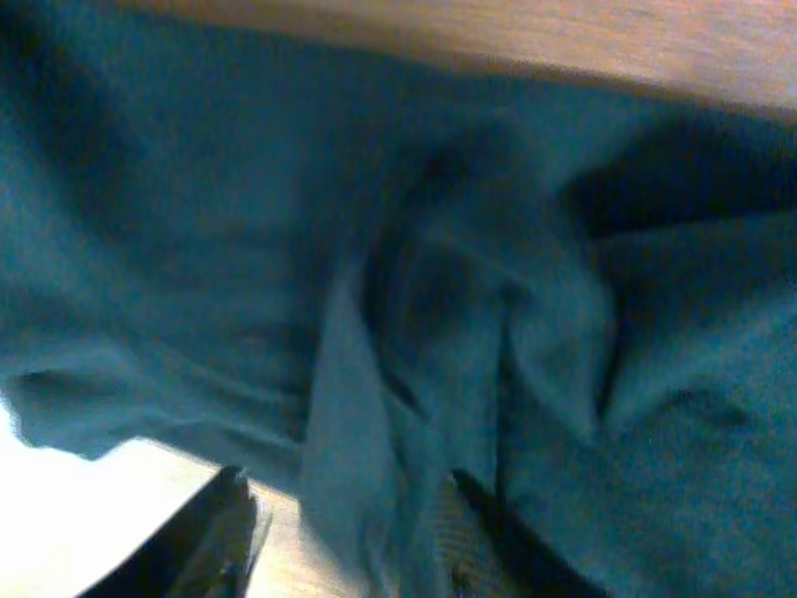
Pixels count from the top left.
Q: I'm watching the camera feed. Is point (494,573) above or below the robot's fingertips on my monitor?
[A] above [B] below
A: B
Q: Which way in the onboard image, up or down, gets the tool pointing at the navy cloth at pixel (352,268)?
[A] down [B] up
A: B
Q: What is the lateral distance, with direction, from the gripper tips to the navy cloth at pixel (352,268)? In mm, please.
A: 3 mm right
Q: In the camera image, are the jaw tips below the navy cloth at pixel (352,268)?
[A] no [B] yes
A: B
